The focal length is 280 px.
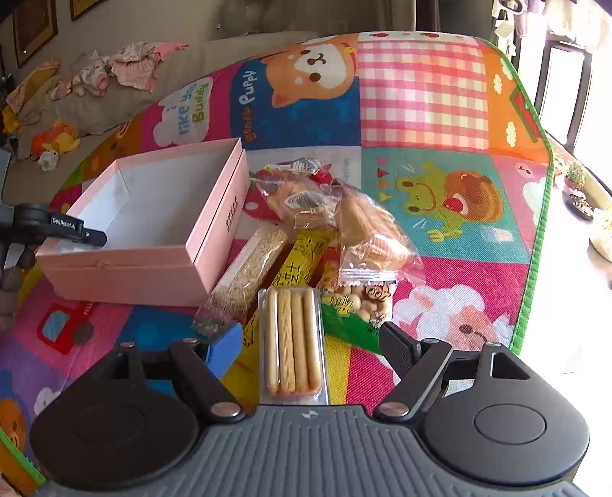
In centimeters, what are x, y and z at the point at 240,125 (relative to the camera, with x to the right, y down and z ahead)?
(-10.8, -20.5, 40.0)

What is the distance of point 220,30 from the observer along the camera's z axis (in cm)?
86.5

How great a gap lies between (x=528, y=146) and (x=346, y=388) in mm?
438

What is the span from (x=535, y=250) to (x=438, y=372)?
28.7 cm

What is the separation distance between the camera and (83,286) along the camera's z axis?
203mm

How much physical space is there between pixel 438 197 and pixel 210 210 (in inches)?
10.22

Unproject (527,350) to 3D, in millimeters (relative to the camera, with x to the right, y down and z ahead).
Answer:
(184, 79, 181)

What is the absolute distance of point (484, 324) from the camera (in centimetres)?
20.3

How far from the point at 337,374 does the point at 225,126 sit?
39.2 centimetres

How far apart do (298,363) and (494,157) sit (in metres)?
0.39

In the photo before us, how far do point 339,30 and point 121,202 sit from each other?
108.5 cm

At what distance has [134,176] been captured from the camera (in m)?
0.33

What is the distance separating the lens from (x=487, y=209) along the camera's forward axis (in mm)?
296

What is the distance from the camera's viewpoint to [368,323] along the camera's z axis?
0.20 metres

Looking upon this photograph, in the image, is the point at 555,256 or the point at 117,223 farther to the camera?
the point at 117,223

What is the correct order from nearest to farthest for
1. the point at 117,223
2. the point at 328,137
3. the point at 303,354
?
the point at 303,354 < the point at 117,223 < the point at 328,137

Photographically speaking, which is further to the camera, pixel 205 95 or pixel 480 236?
pixel 205 95

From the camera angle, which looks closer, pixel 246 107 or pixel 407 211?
pixel 407 211

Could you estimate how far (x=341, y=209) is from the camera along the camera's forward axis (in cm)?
22.4

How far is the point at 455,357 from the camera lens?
0.08 meters

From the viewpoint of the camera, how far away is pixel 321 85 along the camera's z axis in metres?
0.36

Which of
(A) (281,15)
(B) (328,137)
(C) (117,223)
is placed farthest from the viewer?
(A) (281,15)

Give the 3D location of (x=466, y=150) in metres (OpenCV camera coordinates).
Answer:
(0.227, -0.157, 0.351)
